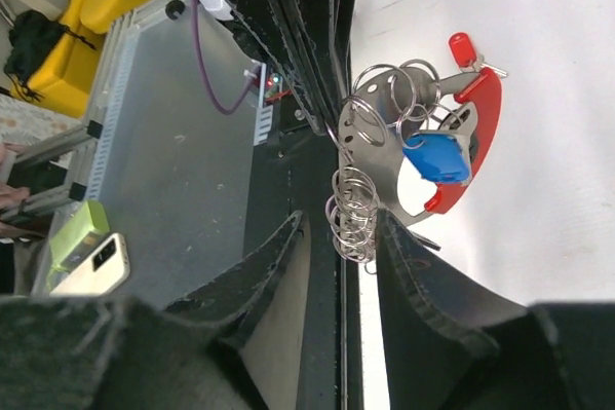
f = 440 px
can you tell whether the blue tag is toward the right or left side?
Right
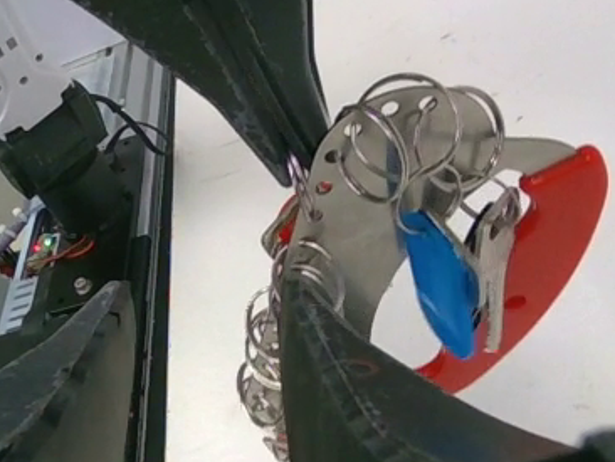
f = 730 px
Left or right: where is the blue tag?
Right
